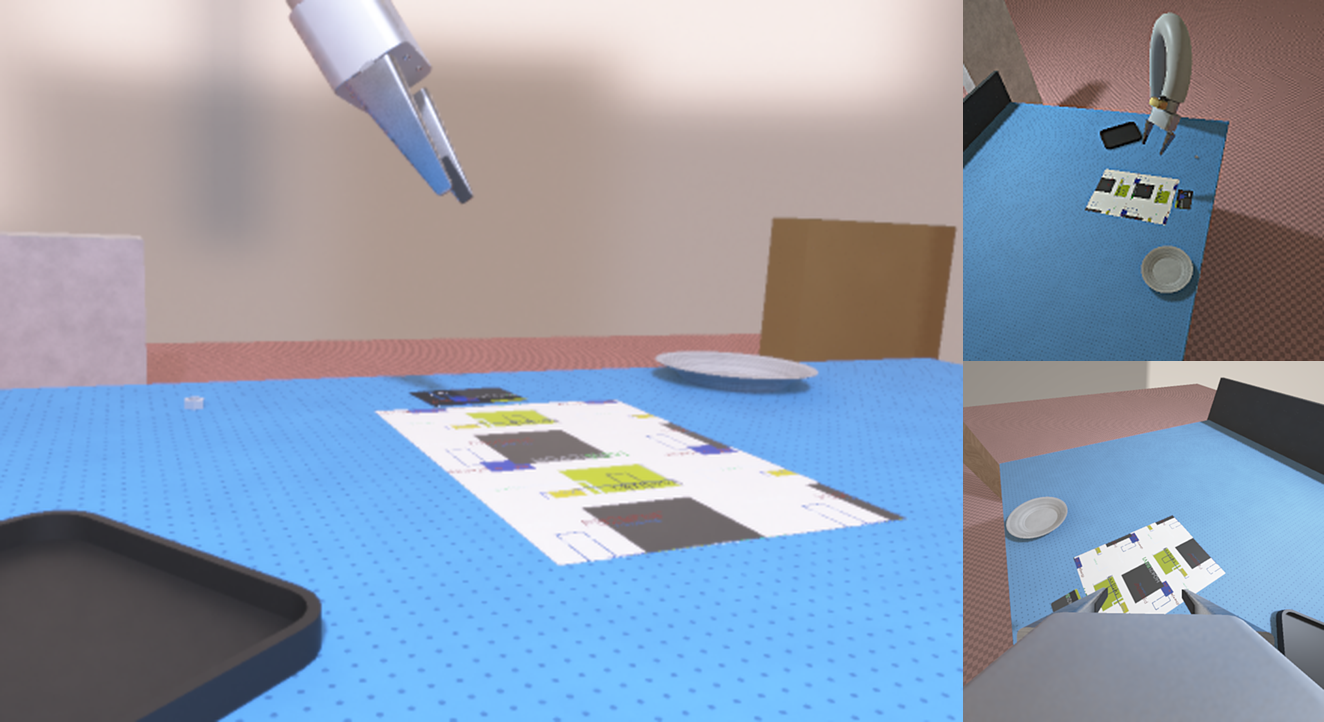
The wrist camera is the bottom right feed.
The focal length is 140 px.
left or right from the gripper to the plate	Left.
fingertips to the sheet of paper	18 centimeters.
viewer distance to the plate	40 centimeters.
